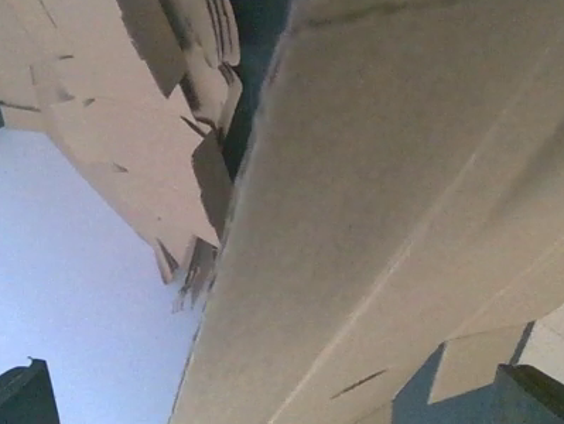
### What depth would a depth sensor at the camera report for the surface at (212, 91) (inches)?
Approximately 15.8 inches.

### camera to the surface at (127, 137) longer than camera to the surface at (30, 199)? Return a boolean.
False

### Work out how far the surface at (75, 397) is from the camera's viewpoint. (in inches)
Approximately 27.4 inches.

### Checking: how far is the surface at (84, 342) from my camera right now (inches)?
Approximately 28.6 inches.

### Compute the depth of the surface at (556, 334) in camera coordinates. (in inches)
Approximately 12.2 inches.

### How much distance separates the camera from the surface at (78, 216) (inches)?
Approximately 31.3 inches.

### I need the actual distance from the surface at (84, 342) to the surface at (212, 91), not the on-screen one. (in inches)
Approximately 18.5 inches.

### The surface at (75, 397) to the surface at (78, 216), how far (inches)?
Approximately 9.9 inches.

